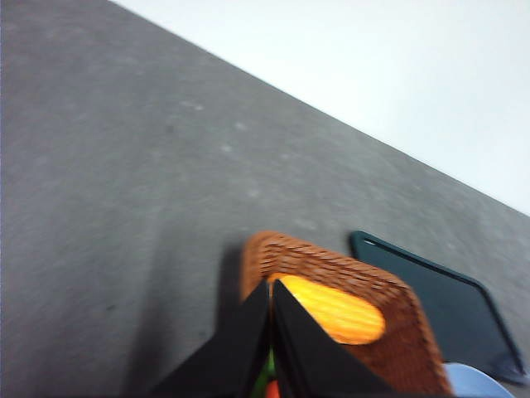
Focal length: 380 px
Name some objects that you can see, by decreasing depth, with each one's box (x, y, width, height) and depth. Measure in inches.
- dark green tray: [350, 231, 180, 154]; 20.4 in
- light blue plate: [444, 363, 70, 35]; 16.7 in
- brown basket: [240, 231, 212, 164]; 13.9 in
- yellow toy corn: [267, 273, 118, 72]; 13.0 in

